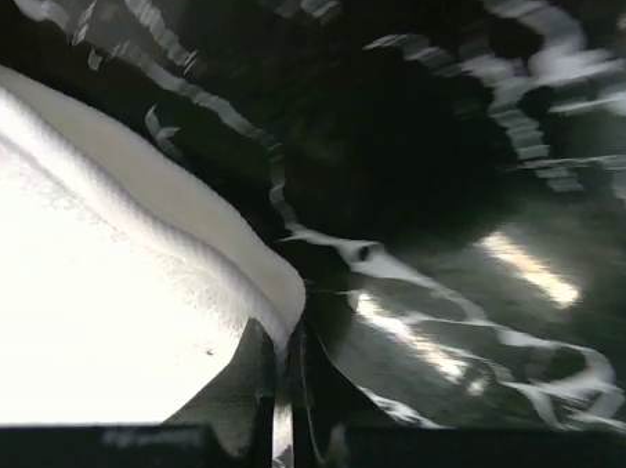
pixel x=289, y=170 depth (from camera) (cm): 14.3
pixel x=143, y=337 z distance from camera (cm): 18.4
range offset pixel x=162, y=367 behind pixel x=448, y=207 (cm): 5.6
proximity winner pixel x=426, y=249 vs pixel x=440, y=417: pixel x=426, y=249
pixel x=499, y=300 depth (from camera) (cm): 14.3
